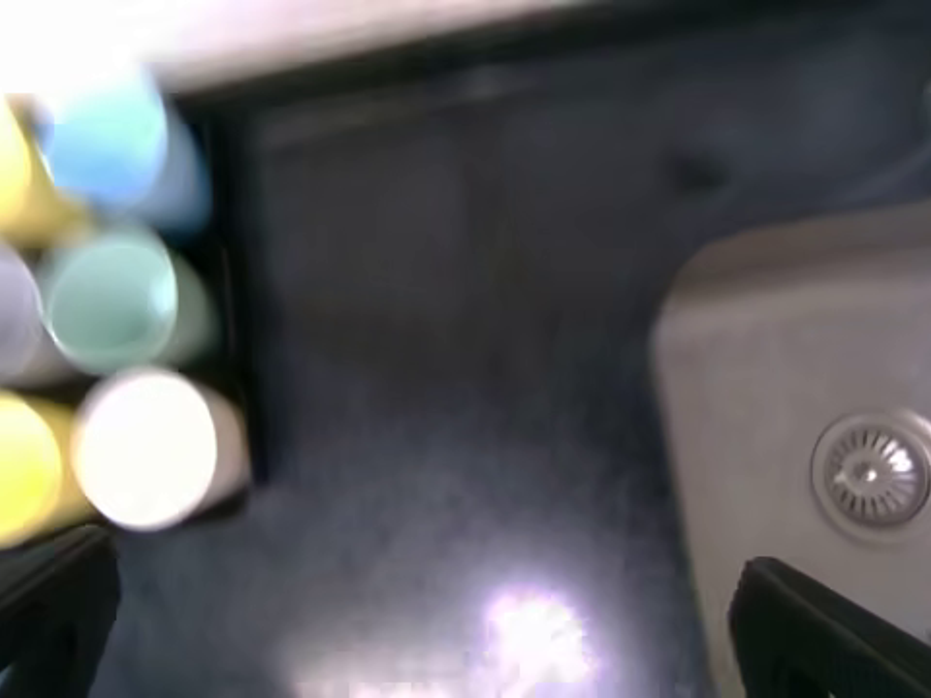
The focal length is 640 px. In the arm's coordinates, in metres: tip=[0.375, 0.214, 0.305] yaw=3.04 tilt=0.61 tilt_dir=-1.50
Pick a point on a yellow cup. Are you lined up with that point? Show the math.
Yellow cup: at (2, 493)
Going straight down, the gripper lands at: (485, 464)
Gap right in the image ≈ -0.249 m
Gap up in the image ≈ -0.017 m
Image right, in the arm's axes = (cos(yaw), sin(yaw)) = (cos(3.04), sin(3.04)) = (-0.995, 0.101)
Image up, in the arm's axes = (-sin(yaw), cos(yaw)) = (-0.101, -0.995)
Move = gap right × image right + gap up × image up = -0.249 × (-0.995, 0.101) + (-0.017) × (-0.101, -0.995) = (0.249, -0.008) m
New position = tip + move = (0.375, 0.214) + (0.249, -0.008) = (0.624, 0.206) m
Distance to move = √(0.249² + (-0.008)²) = 0.249 m
Lined up (within 0.02 m)? 0.249 ≥ 0.02, so no
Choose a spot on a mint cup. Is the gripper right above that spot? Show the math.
Mint cup: at (127, 307)
Going straight down, the gripper lands at: (485, 464)
Gap right in the image ≈ -0.187 m
Gap up in the image ≈ 0.082 m
Image right, in the arm's axes = (cos(yaw), sin(yaw)) = (cos(3.04), sin(3.04)) = (-0.995, 0.101)
Image up, in the arm's axes = (-sin(yaw), cos(yaw)) = (-0.101, -0.995)
Move = gap right × image right + gap up × image up = -0.187 × (-0.995, 0.101) + 0.082 × (-0.101, -0.995) = (0.178, -0.100) m
New position = tip + move = (0.375, 0.214) + (0.178, -0.100) = (0.553, 0.114) m
Distance to move = √(0.178² + (-0.100)²) = 0.204 m
Lined up (within 0.02 m)? 0.204 ≥ 0.02, so no
